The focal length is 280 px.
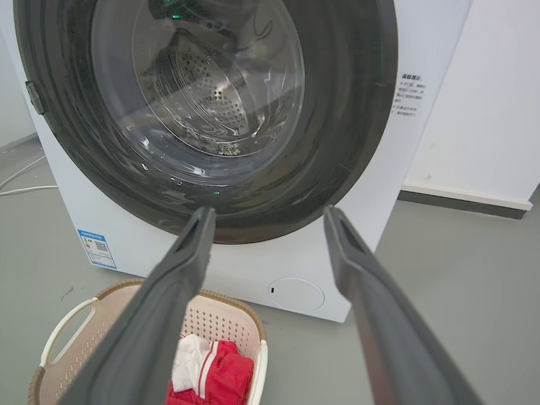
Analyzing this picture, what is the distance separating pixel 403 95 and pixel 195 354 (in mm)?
498

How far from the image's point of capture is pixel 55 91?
38.4cm

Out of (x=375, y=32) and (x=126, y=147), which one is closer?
(x=375, y=32)

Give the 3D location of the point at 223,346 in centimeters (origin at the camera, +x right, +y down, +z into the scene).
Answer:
(-8.8, 26.7, 51.3)

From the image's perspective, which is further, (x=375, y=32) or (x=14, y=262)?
(x=14, y=262)

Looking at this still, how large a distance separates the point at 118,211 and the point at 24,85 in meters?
0.251

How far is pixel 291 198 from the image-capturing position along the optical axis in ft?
1.299

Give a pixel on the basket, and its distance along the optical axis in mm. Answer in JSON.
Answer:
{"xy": [221, 318], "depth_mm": 503}

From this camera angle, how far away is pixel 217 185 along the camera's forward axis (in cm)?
43.3

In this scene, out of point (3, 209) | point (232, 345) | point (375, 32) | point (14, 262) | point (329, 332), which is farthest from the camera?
point (3, 209)

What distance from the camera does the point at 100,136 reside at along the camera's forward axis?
423 millimetres

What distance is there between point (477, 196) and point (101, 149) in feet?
3.807

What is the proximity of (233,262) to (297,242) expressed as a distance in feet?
0.477

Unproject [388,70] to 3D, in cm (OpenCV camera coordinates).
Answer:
(12.0, -13.5, 28.0)

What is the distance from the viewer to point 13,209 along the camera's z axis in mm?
877

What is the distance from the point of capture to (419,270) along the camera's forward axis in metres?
0.764

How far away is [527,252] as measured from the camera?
0.847m

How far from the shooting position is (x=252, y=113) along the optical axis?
42.5cm
